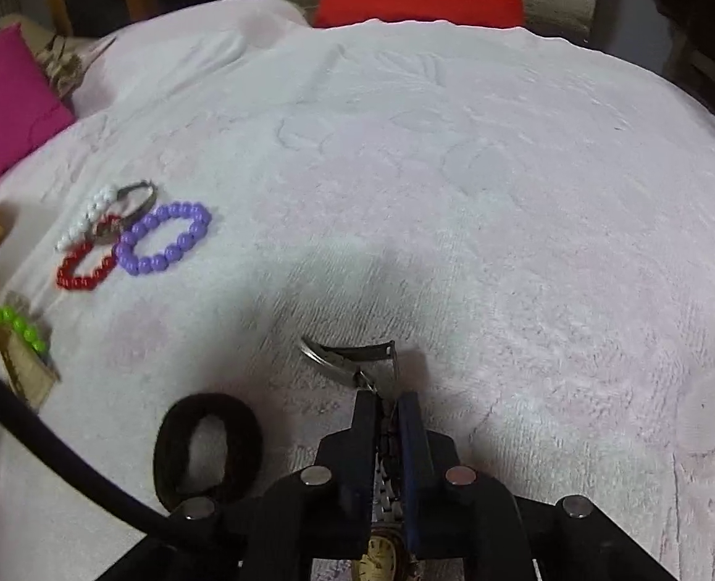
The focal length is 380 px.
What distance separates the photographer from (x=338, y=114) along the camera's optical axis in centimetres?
25.4

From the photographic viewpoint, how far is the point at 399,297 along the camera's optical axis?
157 millimetres

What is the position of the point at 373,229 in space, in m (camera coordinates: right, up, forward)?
(0.007, 0.029, 0.182)

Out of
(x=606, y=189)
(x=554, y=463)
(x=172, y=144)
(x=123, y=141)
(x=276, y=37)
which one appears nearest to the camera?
(x=554, y=463)

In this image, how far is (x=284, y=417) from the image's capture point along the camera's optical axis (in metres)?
0.130

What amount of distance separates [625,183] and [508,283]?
0.433 ft

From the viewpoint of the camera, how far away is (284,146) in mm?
235

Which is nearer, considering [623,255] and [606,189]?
[623,255]

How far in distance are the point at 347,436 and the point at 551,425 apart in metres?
0.075

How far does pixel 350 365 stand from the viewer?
0.447ft

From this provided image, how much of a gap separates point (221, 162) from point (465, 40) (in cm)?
35.7

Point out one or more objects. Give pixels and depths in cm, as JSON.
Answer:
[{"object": "slippery metal wristwatch", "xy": [378, 576], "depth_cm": 8.6}]

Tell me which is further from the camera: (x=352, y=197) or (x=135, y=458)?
(x=352, y=197)

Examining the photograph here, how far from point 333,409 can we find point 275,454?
27mm

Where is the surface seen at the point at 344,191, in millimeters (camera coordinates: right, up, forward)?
(-8, 54, 201)

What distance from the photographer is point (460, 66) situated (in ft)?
1.029

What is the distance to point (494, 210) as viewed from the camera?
0.605 feet

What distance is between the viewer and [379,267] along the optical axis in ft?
0.549
